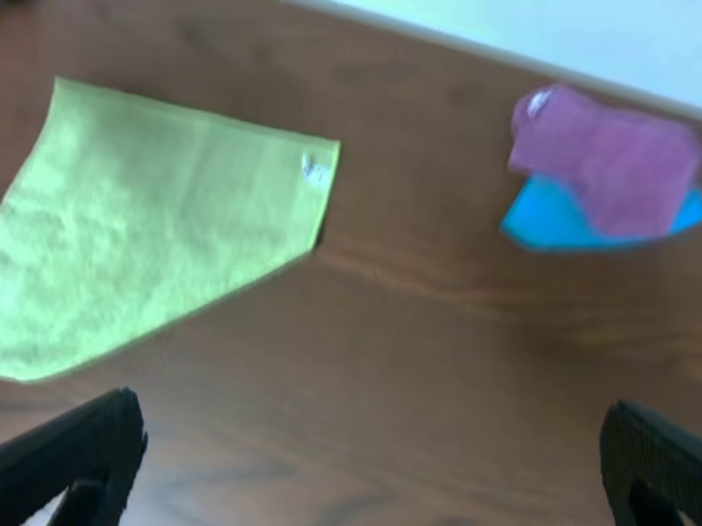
[request] side-to-side offset of the cloth near x=163, y=205 from fingertips
Answer in a sentence.
[reply] My estimate is 8.2 in to the left.
[request] How far forward of the tool tip is the cloth near x=163, y=205, along the tool axis? Tell me briefly.
[reply] Still 14.9 in.
